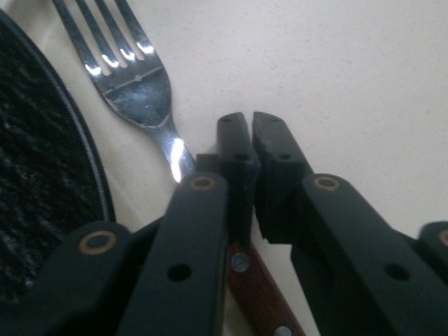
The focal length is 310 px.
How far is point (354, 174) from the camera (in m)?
0.118
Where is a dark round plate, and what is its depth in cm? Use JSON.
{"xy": [20, 191], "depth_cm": 8.5}
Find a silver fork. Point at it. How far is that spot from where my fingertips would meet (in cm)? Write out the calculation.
Where the fingertips would meet: pixel (240, 155), depth ≈ 10.8 cm
Silver fork: pixel (135, 87), depth ≈ 10.6 cm
Ahead = object depth − fingertip depth = 10.6 − 10.8 = -0.2 cm
Right of the fingertips ≈ -3.7 cm
Down from the fingertips ≈ -2.3 cm
Distance = √(ahead² + right² + down²) = √((-0.2)² + (-3.7)² + (-2.3)²) = 4.4 cm
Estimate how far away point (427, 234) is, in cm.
6.0
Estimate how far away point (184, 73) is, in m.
0.112
